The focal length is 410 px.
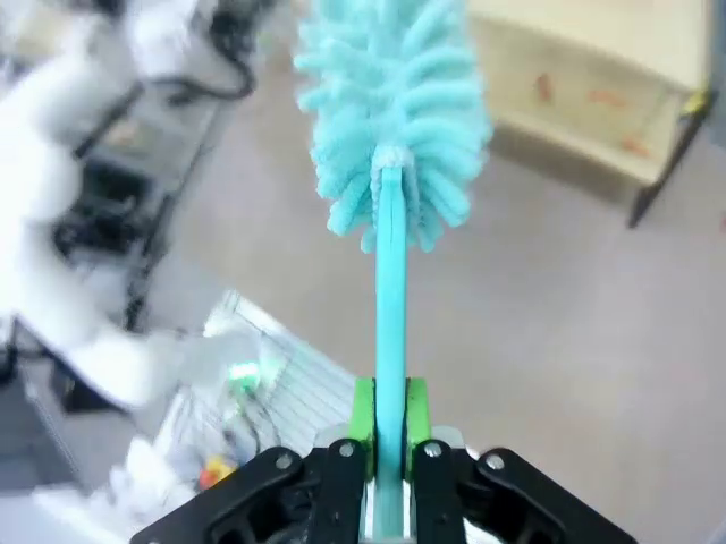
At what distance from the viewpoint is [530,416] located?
20.44 inches

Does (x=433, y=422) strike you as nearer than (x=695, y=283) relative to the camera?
No

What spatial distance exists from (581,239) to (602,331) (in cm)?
12.8

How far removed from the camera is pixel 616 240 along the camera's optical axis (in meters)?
0.478

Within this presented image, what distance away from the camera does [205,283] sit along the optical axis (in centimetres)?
89.9

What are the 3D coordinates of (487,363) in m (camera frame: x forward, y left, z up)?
(0.562, -0.191, -0.115)

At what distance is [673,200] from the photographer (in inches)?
17.14

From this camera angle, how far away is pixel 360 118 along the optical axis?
0.133 metres

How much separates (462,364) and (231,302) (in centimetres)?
49.6

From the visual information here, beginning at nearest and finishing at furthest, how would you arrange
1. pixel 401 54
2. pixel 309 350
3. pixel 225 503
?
pixel 225 503
pixel 401 54
pixel 309 350

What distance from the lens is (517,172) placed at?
0.561 m

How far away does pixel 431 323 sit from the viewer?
2.011 ft

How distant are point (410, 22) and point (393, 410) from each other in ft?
0.443

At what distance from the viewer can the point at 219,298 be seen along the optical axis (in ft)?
2.848

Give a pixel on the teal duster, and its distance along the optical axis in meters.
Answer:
(388, 149), 0.131 meters

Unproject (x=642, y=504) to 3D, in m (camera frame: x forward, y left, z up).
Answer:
(0.411, -0.400, -0.307)

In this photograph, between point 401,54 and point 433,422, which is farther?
point 433,422

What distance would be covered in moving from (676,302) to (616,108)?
266 millimetres
